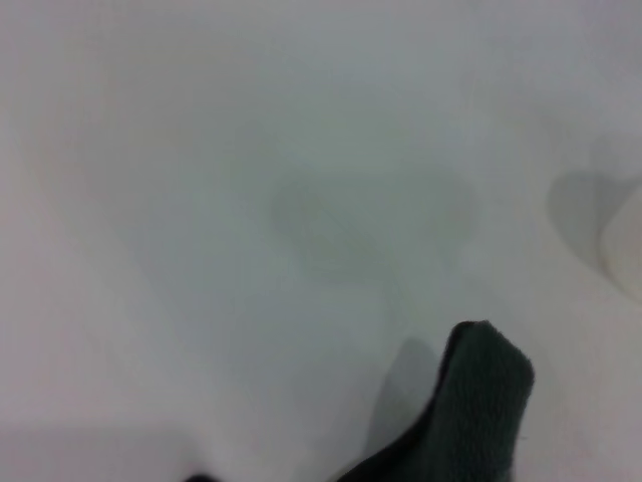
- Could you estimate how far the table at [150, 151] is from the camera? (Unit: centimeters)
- about 26.8 cm
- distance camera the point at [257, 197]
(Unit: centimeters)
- about 27.1 cm
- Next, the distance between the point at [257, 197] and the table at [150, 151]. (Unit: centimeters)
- about 5.0 cm
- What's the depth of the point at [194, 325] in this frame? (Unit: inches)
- about 9.2 in
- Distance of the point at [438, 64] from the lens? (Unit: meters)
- about 0.352 m
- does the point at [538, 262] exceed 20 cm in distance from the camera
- yes
